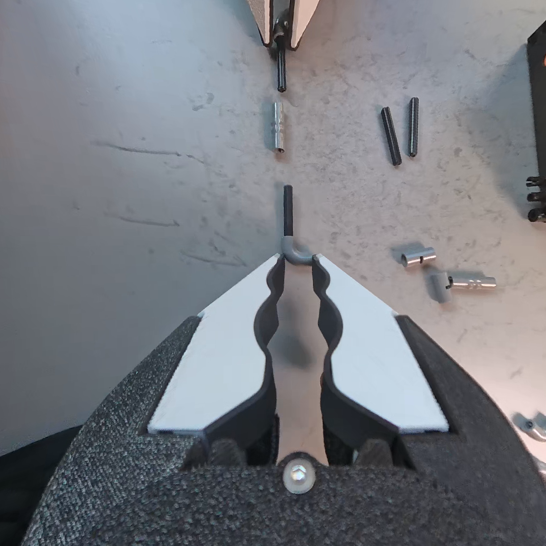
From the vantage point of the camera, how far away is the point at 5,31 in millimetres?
171

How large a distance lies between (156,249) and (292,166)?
0.09 meters

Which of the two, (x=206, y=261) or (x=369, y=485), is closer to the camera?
(x=369, y=485)

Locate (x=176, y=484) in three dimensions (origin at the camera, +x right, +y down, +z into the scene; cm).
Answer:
(-1.6, 3.7, 5.1)

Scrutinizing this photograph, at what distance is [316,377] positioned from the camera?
0.503 feet

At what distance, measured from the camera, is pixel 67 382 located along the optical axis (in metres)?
0.16

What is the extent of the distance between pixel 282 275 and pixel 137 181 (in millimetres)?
92

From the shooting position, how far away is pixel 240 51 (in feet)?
0.55

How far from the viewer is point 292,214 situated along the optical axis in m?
0.16

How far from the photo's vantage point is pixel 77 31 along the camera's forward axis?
17.0cm

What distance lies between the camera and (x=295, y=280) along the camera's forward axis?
157mm

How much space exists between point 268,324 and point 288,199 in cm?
7.9

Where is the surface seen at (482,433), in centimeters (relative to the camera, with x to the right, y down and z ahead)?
(4.5, 3.4, 5.6)

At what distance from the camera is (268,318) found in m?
0.10

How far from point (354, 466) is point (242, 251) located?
121mm

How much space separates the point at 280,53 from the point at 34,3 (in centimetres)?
12.9

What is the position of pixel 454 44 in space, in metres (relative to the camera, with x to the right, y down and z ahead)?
(0.103, -0.129, 0.161)

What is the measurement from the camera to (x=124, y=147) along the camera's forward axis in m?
0.17

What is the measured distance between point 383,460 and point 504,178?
0.17 m
